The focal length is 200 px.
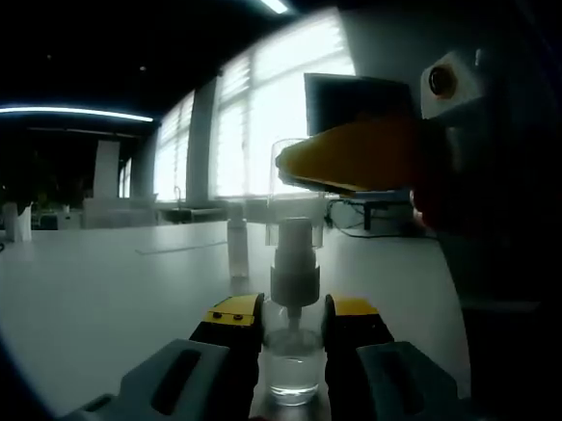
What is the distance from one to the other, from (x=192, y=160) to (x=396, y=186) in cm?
294.6

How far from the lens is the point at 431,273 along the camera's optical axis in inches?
10.25

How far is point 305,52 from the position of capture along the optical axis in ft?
4.73

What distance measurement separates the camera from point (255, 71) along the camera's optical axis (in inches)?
71.97

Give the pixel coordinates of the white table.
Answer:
[95,302]

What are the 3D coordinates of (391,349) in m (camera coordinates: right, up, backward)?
(0.038, -0.048, -0.050)

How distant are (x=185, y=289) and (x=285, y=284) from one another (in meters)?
0.24

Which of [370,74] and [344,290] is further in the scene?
[370,74]

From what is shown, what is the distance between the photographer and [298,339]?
82 millimetres

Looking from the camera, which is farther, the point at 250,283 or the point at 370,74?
the point at 370,74

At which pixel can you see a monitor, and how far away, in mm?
(356, 99), 880 mm

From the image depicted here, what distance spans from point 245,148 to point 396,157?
2011 millimetres

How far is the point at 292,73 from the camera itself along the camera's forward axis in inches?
60.65

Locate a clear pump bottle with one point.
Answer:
(293, 370)

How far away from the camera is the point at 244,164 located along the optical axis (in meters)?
1.96

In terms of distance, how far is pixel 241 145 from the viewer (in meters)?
1.98

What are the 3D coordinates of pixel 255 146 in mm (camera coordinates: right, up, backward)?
(-236, 598, -1856)

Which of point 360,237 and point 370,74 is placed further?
point 370,74

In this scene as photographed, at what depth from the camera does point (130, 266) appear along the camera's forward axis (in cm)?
33.8

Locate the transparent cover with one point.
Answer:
[293, 191]

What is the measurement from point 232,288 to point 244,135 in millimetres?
1903
